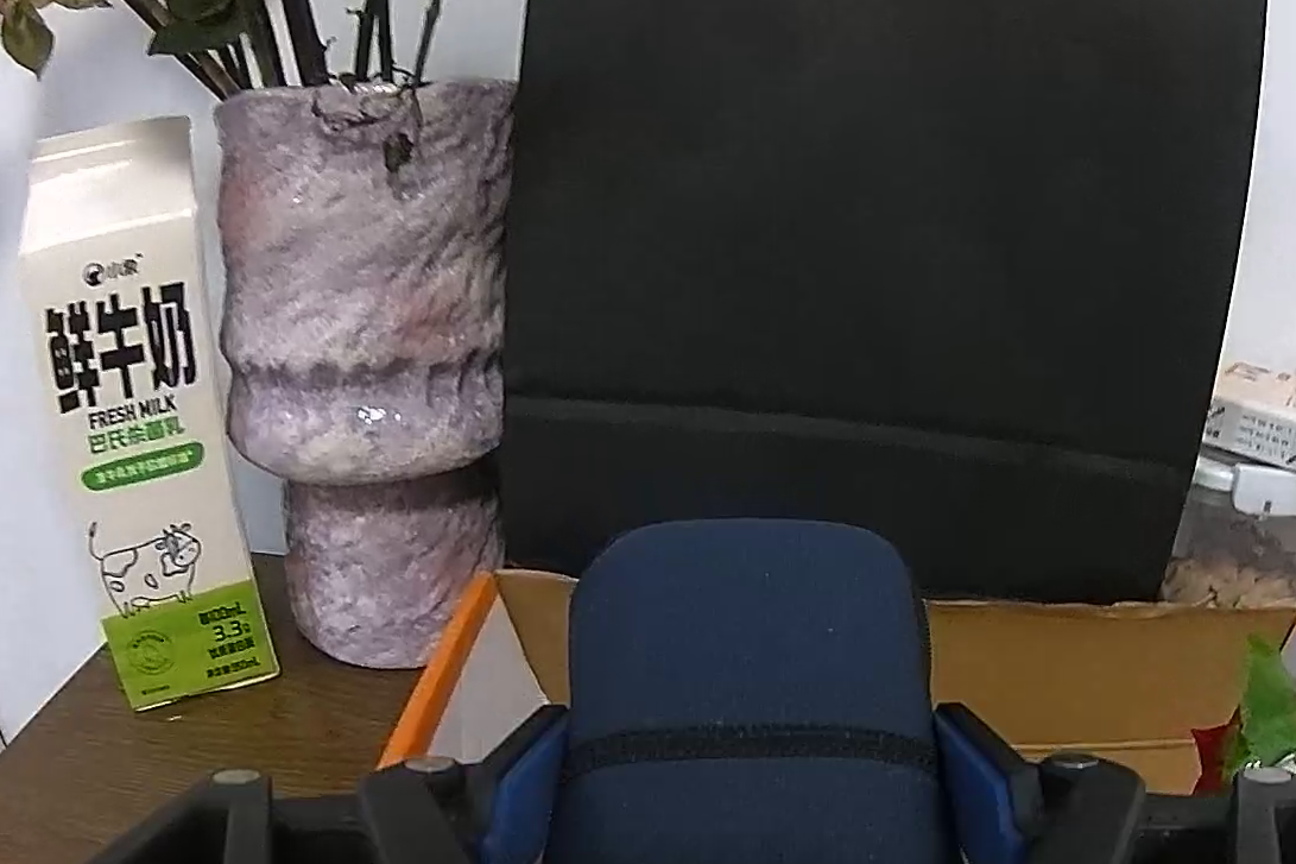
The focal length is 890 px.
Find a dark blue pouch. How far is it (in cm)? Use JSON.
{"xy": [748, 663], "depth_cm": 14.4}
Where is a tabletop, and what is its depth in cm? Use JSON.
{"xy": [166, 758], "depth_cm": 28.4}
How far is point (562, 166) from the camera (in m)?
0.274
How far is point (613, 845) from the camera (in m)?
0.121
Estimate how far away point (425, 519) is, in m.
0.340
